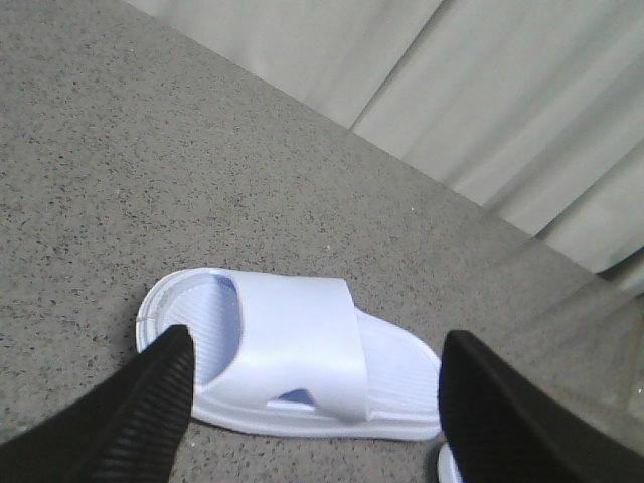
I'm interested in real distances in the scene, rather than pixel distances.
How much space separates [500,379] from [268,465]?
0.740 ft

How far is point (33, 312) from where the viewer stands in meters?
0.253

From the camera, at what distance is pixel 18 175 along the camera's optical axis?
0.299 m

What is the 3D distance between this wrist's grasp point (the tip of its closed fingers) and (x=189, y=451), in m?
0.178

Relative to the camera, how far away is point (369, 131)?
641 millimetres

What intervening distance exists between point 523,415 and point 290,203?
38.0cm

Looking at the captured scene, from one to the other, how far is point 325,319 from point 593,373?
0.476m

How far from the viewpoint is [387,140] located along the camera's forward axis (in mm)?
654

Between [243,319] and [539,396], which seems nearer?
[539,396]

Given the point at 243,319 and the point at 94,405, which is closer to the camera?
the point at 94,405

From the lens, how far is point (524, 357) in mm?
537

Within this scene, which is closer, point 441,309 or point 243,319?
point 243,319

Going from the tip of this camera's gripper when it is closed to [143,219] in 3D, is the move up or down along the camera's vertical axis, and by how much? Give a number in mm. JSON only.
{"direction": "up", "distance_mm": 34}

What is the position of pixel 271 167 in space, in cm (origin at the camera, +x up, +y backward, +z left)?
(5.1, -47.1, 4.9)

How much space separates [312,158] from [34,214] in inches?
11.60

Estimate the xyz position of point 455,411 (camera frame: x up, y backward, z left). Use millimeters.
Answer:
(-40, -105, -28)

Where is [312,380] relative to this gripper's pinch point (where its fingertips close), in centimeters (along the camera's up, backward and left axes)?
(-5.5, -15.9, 0.5)

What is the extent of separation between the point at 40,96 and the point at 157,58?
143 mm

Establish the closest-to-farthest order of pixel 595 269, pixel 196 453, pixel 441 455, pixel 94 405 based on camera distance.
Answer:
pixel 94 405
pixel 196 453
pixel 441 455
pixel 595 269

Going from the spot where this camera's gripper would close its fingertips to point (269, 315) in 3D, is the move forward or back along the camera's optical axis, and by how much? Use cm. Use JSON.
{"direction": "forward", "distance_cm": 16.8}

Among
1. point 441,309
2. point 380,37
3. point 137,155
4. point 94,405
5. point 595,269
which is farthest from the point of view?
point 595,269

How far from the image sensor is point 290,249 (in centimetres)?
41.0

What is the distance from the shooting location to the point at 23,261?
268 mm

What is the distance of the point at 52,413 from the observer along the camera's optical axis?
0.230 m

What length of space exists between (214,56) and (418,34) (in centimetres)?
22.8

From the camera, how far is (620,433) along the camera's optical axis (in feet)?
1.835

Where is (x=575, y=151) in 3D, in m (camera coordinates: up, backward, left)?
(0.100, -0.714, -0.360)
